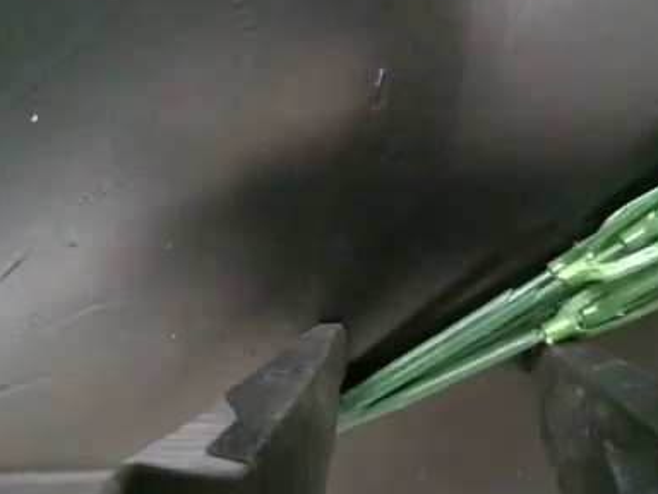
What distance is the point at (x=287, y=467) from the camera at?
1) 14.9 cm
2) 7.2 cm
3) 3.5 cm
2)
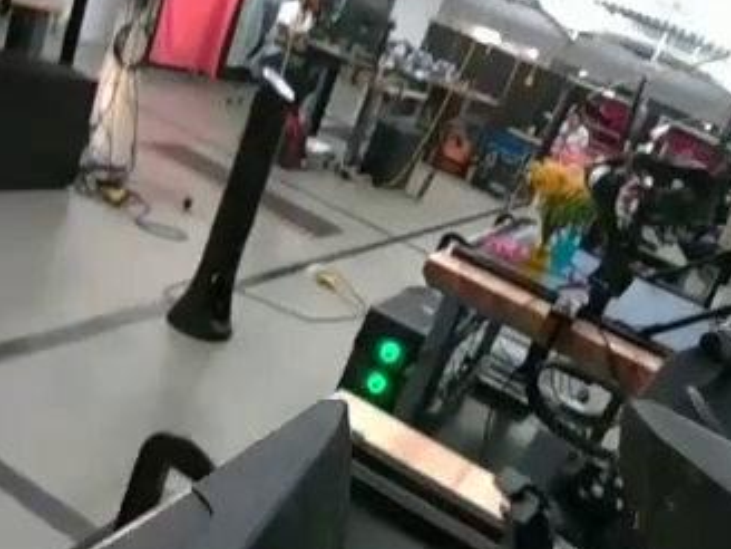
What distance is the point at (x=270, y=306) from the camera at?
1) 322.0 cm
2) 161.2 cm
1)
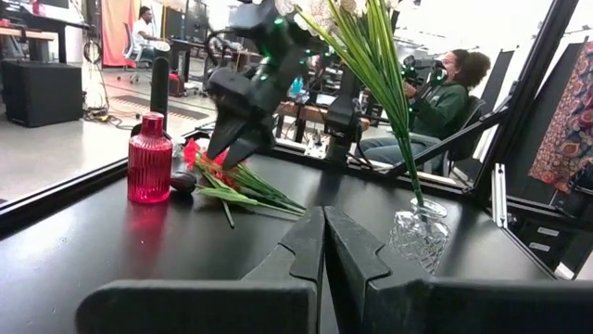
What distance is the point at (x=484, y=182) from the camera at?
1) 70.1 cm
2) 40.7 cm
1)
